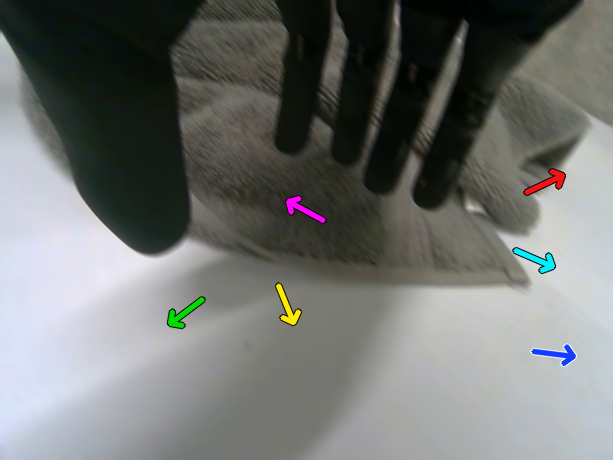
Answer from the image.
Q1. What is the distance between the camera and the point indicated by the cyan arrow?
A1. About 236 millimeters.

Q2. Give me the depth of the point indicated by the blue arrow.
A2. About 186 millimeters.

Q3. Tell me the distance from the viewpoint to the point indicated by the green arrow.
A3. About 145 millimeters.

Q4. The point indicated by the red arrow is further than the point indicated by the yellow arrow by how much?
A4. About 189 millimeters.

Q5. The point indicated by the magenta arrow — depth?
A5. About 203 millimeters.

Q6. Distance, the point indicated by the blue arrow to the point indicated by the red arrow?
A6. About 222 millimeters.

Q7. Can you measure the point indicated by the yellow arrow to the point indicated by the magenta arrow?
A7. About 71 millimeters.

